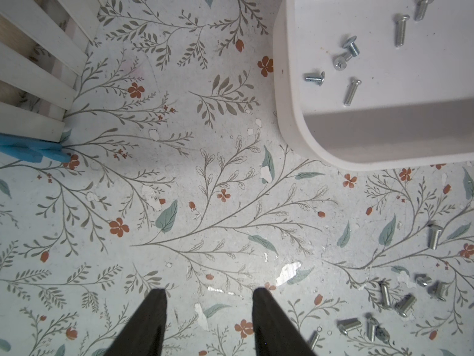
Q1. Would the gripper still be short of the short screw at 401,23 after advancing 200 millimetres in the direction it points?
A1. no

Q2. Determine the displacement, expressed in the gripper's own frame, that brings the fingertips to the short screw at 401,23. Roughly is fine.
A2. right: 0.17 metres, up: 0.12 metres, forward: 0.17 metres

